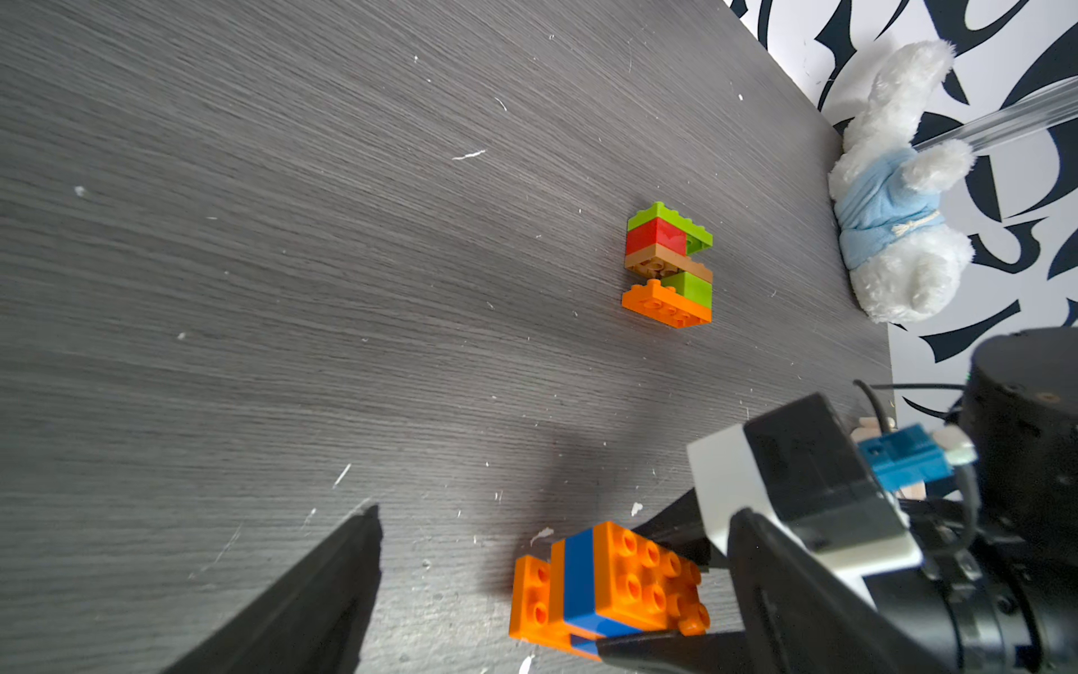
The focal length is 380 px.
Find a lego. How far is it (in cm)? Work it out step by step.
Pixel: (653, 300)
Edge pixels: (630, 288), (711, 321)
Size in the image = sqrt((711 - 630)^2 + (321 - 288)^2) = 87 px
Actual size ≈ 6.6 cm
Depth = focal length * actual size / size in the image = 380 * 6.6 / 87 = 28.8 cm
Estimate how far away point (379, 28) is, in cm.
20.9
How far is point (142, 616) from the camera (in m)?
0.131
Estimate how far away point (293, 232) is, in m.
0.172
